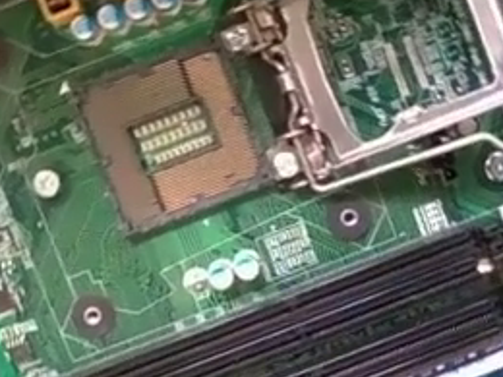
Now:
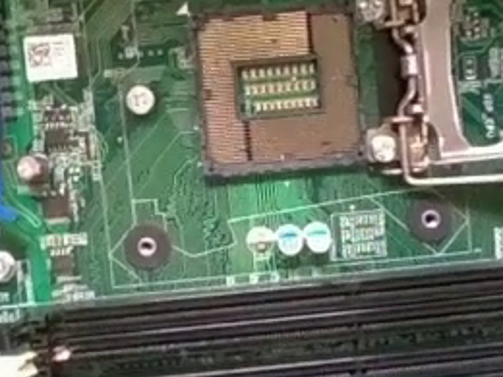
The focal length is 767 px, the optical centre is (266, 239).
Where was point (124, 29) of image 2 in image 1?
[15, 122]
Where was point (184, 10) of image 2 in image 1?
[65, 88]
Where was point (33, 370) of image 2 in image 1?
out of view
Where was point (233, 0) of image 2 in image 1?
[107, 67]
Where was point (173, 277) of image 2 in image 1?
[125, 337]
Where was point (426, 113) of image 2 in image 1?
[314, 121]
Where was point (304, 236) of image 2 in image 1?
[233, 268]
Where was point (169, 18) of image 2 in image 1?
[53, 99]
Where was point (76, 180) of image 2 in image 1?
[10, 273]
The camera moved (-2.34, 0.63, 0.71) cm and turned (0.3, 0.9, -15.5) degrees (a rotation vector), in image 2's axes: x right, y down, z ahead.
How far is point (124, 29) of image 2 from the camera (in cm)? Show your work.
Match in image 1: (15, 122)
Lens distortion: small
With the camera's turn undone = (15, 122) rotated by (-0.3, -0.9, 15.5) degrees = (42, 61)
Disparity in x = 42 - 124 = -82 px
Pixels from centre = 42 - 266 = -224 px
Depth = (focal length * move right - pixels from centre * move ahead) / disparity = (767 * (-2.34) - (-224) * 0.71) / (-82) = (-1794.78 - (-159.04)) / (-82) = -1635.74 / (-82) = 19.9 cm
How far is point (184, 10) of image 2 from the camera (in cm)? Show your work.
Match in image 1: (65, 88)
Lens distortion: small
With the camera's turn undone = (65, 88) rotated by (-0.3, -0.9, 15.5) degrees = (100, 42)
Disparity in x = 100 - 184 = -84 px
Pixels from centre = 100 - 266 = -166 px
Depth = (focal length * move right - pixels from centre * move ahead) / disparity = (767 * (-2.34) - (-166) * 0.71) / (-84) = (-1794.78 - (-117.86)) / (-84) = -1676.92 / (-84) = 20.0 cm
